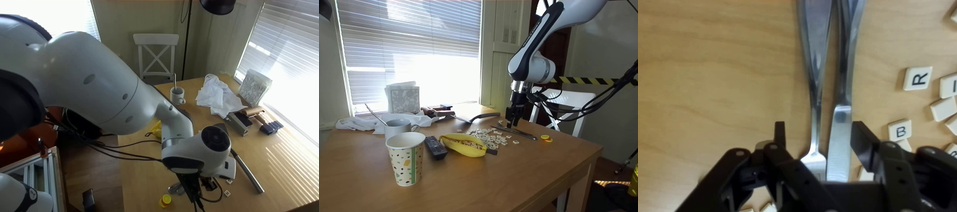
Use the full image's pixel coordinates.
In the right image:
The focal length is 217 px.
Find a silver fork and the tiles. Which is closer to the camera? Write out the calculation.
Silver fork: pixel (815, 88), depth ≈ 16.4 cm
Tiles: pixel (944, 109), depth ≈ 18.5 cm
Compare the depths: 16.4 < 18.5
Answer: silver fork
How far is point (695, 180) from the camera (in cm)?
20.2
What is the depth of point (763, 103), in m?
0.171
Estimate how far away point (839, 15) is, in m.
0.143
